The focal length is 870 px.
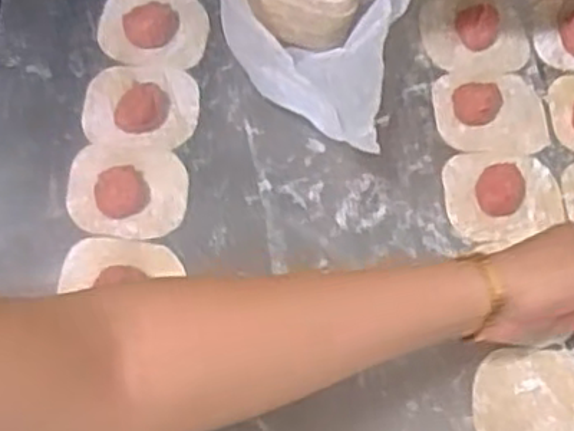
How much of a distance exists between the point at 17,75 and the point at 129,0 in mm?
109

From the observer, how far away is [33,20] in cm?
67.3

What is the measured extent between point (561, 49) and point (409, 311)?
0.35m

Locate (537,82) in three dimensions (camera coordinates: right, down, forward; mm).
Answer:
(194, -103, 683)

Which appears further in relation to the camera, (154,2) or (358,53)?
(154,2)

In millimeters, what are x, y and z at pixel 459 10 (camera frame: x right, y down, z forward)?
(141, -167, 716)

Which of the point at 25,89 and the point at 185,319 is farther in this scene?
the point at 25,89

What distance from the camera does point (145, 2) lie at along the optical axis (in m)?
0.69

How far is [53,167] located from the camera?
613mm

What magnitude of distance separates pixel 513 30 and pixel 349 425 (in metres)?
0.35

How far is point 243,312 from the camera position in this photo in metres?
0.38

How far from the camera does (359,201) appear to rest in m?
0.62

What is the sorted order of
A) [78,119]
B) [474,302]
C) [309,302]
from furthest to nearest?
[78,119] → [474,302] → [309,302]

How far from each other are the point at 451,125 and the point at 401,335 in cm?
26.0

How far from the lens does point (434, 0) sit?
705 millimetres

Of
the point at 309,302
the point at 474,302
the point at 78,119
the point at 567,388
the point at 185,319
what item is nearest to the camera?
the point at 185,319

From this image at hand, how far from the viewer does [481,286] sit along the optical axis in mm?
460

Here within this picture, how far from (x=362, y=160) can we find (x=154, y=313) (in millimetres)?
307

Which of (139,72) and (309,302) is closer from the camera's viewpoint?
(309,302)

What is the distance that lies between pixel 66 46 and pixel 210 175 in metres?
0.16

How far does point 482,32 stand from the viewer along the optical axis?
69.0cm

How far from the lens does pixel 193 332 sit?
37.1 centimetres

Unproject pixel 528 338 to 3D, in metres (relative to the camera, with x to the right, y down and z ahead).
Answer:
(0.159, 0.081, 0.580)
